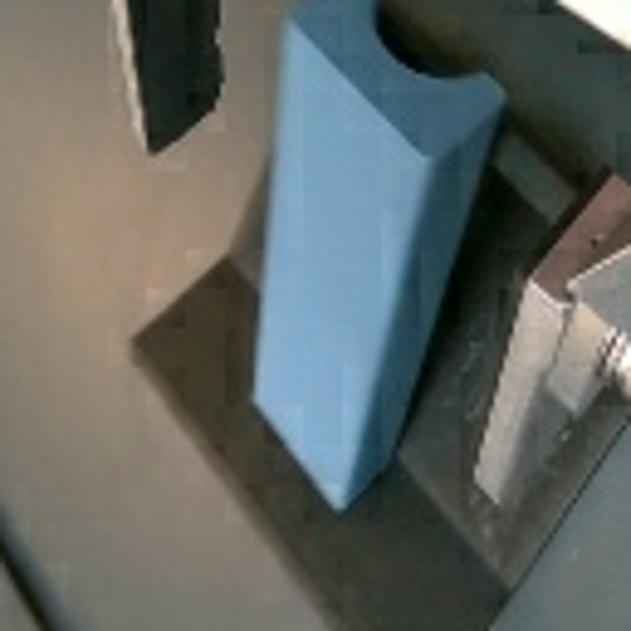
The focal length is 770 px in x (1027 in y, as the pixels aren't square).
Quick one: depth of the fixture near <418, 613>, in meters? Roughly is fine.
0.20 m

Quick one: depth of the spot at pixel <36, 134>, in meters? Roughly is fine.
0.31 m

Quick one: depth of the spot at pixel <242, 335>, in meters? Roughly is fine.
0.24 m

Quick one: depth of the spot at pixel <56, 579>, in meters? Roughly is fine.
0.31 m

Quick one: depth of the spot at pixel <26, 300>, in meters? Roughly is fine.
0.31 m

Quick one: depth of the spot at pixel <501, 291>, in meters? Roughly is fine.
0.21 m

